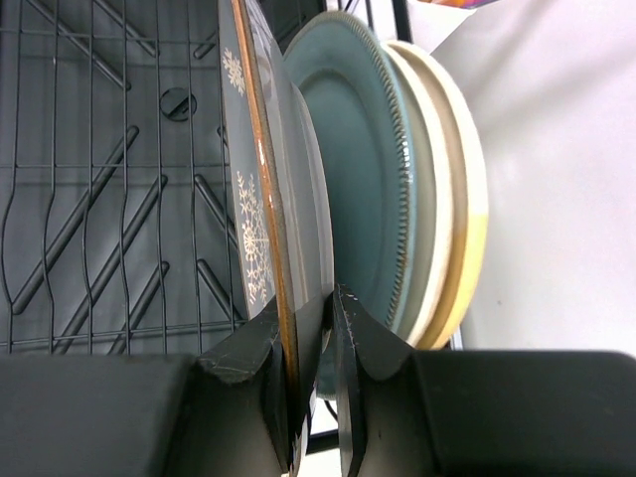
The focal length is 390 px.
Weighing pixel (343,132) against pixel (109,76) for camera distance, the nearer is pixel (343,132).
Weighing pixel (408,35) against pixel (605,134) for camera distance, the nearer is pixel (408,35).
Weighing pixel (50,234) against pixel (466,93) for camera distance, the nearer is pixel (50,234).
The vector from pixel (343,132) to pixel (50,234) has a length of 26.1 cm.
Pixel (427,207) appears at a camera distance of 15.8 cm.
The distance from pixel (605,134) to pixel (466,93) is 17.6 cm.
